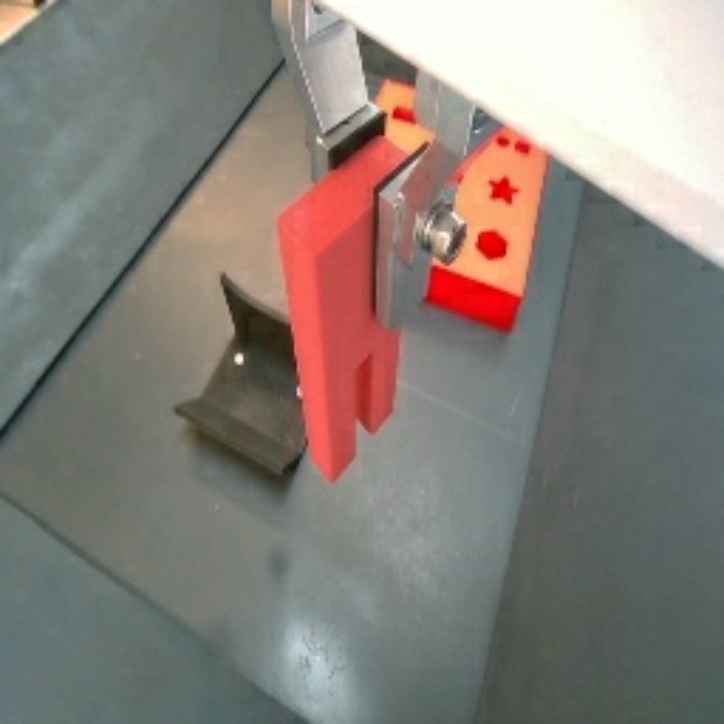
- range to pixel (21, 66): 498 mm
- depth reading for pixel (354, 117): 130 mm
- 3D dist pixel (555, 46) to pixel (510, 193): 499 mm
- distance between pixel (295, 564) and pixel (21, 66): 518 mm
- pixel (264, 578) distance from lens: 392 mm
